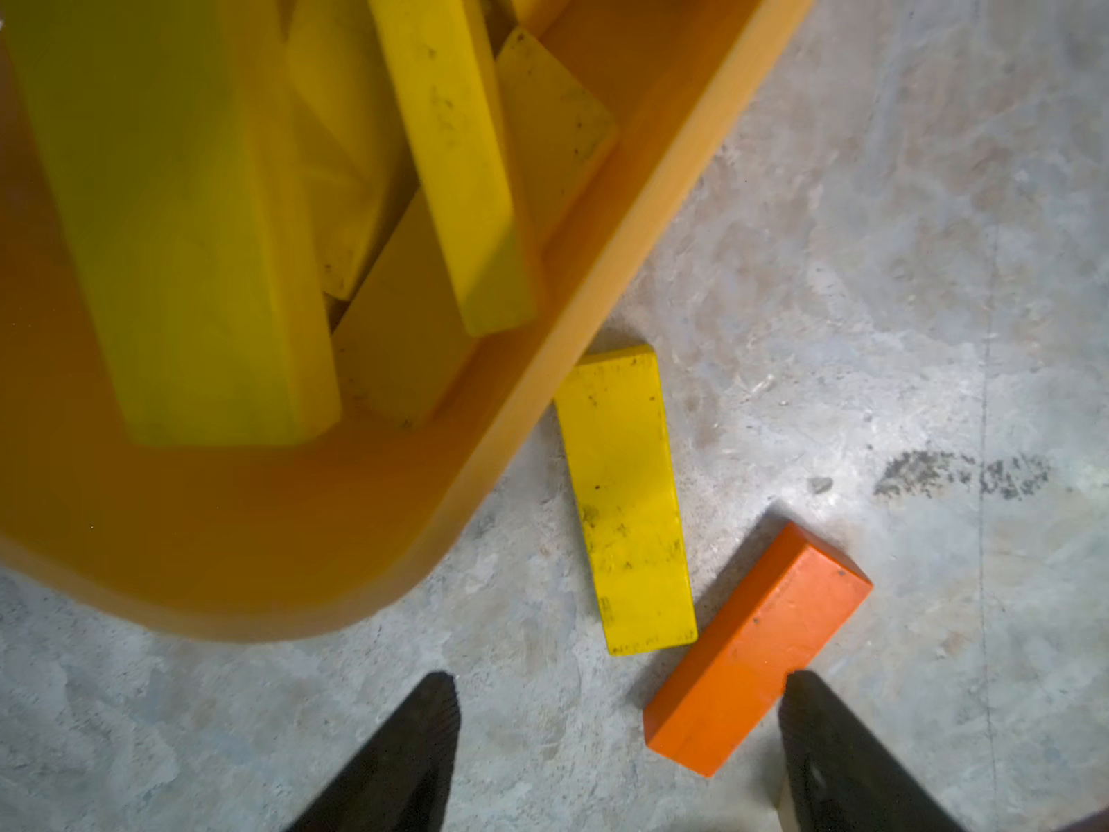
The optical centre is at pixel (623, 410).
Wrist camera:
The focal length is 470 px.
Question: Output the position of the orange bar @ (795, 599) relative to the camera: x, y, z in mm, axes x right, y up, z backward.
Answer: (55, -52, -147)

